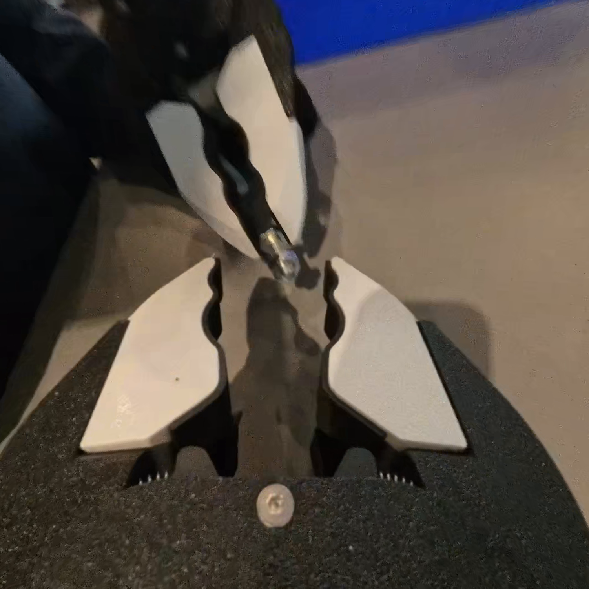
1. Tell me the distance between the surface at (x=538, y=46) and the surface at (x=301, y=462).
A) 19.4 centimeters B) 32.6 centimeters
B
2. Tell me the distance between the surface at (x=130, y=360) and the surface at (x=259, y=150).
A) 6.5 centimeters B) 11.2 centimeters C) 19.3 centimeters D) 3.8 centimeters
B
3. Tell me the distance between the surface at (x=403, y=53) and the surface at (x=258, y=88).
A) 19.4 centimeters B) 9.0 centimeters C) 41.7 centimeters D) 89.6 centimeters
A
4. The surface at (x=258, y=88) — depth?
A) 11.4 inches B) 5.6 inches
B
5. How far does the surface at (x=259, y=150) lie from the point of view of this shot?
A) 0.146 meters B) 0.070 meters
A
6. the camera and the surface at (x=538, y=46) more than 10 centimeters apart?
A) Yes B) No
A
